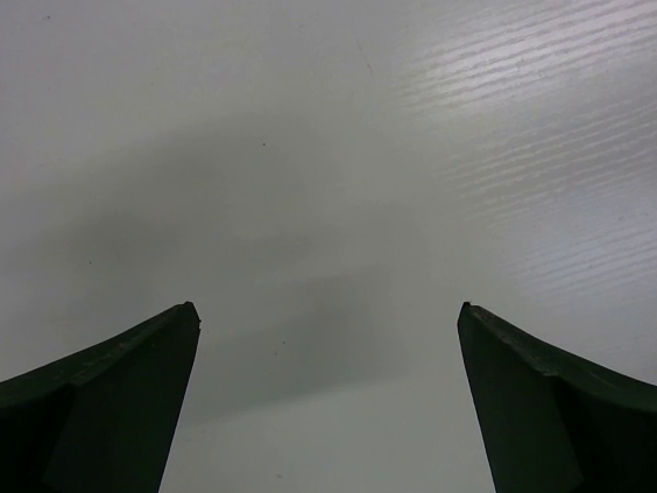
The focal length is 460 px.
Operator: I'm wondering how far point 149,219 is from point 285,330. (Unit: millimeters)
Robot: 86 millimeters
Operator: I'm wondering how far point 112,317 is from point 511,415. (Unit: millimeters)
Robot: 207 millimeters
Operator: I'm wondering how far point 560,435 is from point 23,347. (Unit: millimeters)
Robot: 266 millimeters
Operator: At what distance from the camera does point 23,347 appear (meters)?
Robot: 0.247 meters
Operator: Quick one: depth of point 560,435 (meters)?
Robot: 0.078 meters
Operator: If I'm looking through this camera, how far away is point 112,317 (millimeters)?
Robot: 239 millimeters
